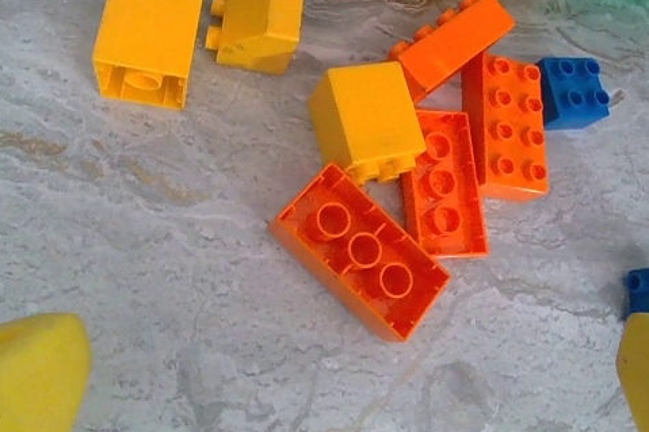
Do you know how wide the upturned red-orange brick at [361, 248] is (centimeters)? Just the number.
Answer:
3.4
Determine the length of the upturned red-orange brick at [361, 248]. [centimeters] Just the number.
Answer:
6.4
Tell me how far into the scene the upturned red-orange brick at [361, 248] sits, measured from the camera. [centimeters] Just the number.
Answer:
20.2
